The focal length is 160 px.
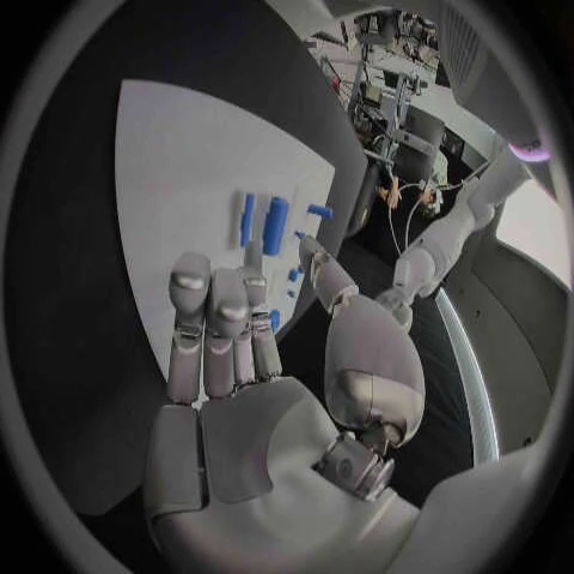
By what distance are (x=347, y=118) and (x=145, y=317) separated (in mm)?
434

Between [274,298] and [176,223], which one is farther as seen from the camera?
[274,298]

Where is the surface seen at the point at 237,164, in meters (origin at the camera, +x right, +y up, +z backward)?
(-0.043, 0.092, -0.132)

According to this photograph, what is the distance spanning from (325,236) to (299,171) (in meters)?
0.287

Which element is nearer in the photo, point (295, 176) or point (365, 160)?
point (295, 176)

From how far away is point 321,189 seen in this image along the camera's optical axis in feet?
0.994

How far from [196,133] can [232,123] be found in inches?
1.35

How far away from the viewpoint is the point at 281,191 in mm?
203

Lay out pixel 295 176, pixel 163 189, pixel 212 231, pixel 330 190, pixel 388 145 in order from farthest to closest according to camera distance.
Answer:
pixel 388 145, pixel 330 190, pixel 295 176, pixel 212 231, pixel 163 189

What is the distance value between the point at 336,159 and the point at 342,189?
0.137 meters

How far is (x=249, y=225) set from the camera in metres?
0.168

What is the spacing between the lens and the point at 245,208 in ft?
0.516

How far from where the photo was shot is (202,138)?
94mm

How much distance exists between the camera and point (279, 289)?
0.341 m

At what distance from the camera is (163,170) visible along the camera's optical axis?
8.3 centimetres

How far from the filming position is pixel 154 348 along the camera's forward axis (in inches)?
5.29

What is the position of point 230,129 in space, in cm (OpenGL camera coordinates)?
(-4.5, 10.7, -10.8)

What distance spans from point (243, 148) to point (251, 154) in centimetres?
1.2

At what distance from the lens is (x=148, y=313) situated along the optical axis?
0.382 feet

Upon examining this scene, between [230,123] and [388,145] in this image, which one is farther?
[388,145]

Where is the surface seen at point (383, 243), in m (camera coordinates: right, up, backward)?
(1.815, 0.623, -2.533)

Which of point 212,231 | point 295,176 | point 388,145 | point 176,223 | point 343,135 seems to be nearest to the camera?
point 176,223

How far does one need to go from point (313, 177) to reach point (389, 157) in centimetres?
125.9
